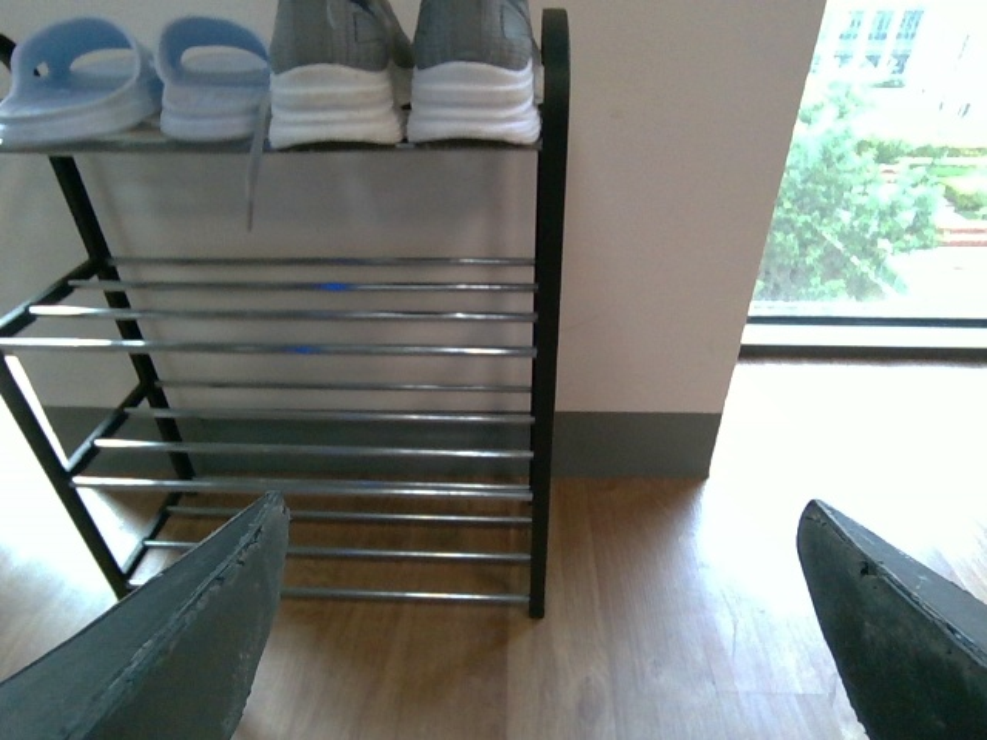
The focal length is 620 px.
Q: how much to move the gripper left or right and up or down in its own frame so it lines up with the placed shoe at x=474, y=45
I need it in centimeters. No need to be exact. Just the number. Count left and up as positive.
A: (2, 6)
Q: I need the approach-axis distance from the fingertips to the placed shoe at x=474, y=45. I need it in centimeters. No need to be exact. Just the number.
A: 34
